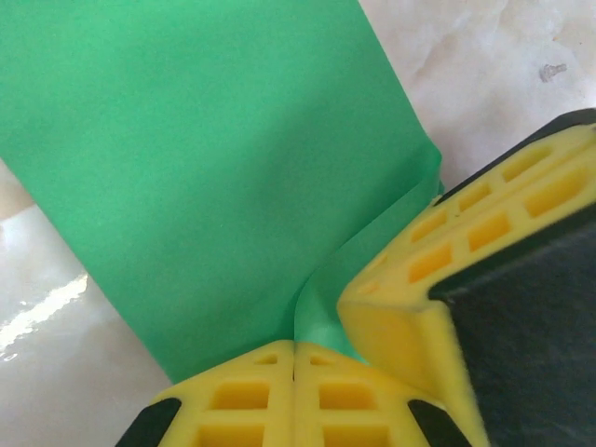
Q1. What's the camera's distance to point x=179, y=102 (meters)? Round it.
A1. It's 0.08 m away.

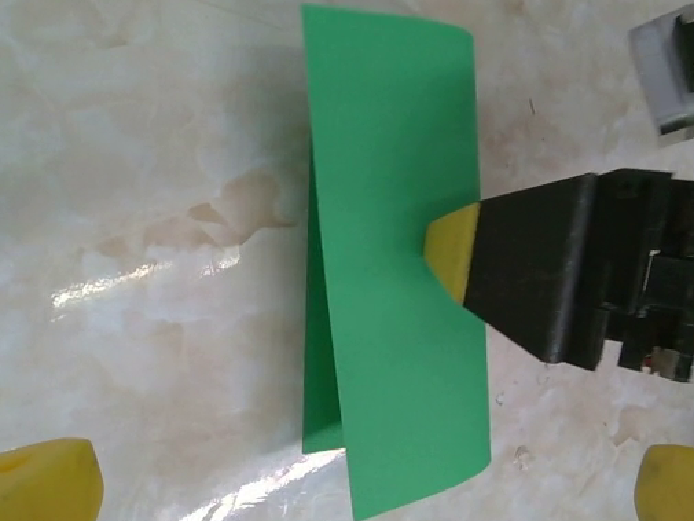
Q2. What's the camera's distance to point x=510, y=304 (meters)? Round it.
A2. It's 0.16 m away.

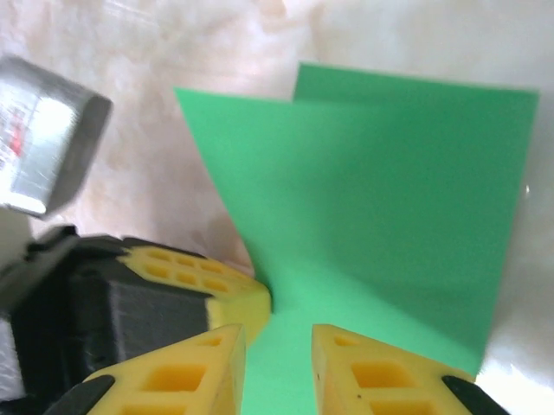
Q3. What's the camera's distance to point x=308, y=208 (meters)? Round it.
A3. It's 0.13 m away.

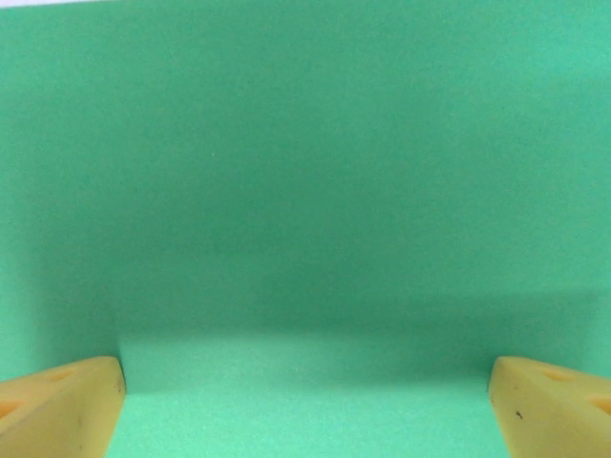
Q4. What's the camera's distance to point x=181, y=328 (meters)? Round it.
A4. It's 0.09 m away.

